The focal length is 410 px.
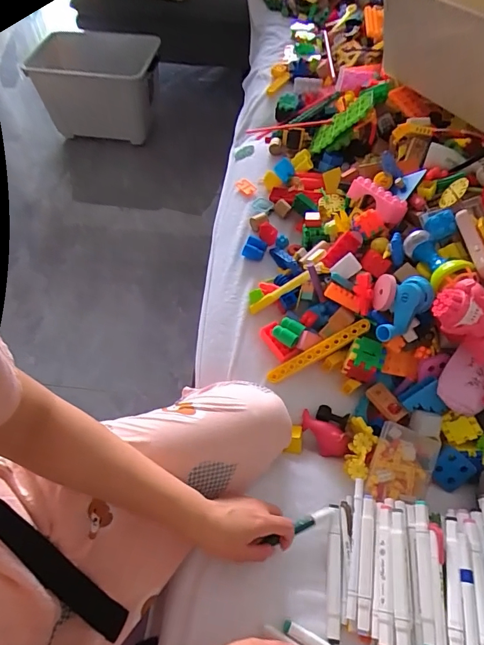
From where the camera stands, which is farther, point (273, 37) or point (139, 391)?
point (273, 37)

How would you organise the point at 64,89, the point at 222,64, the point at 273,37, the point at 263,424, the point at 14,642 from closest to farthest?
the point at 14,642 < the point at 263,424 < the point at 273,37 < the point at 64,89 < the point at 222,64

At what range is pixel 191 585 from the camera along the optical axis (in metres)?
0.539

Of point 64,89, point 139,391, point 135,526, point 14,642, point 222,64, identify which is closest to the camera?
point 14,642

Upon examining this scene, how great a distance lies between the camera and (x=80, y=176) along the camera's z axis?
167.1cm

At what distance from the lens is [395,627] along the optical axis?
0.455m

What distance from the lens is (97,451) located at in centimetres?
44.4

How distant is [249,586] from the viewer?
20.67 inches

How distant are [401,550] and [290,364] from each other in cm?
28.7

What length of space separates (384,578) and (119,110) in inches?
63.35

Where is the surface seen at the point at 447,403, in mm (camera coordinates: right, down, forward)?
(290, 114, 583)

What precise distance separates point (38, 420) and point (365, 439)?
17.09 inches

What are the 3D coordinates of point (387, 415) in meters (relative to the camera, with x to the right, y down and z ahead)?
(0.214, 0.137, 0.607)

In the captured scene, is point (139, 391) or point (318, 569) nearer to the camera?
point (318, 569)

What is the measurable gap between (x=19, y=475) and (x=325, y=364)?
454 millimetres

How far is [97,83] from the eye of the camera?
1.434 meters

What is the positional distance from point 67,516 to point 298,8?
158.9 cm

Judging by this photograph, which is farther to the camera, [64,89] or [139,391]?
[64,89]

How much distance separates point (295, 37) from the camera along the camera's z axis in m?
1.276

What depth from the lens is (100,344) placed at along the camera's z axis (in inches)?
45.97

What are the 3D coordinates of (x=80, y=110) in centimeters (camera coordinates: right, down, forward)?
(-59.3, -77.9, 151.6)

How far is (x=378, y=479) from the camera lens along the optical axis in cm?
56.7

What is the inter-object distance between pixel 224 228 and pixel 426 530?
0.644 meters
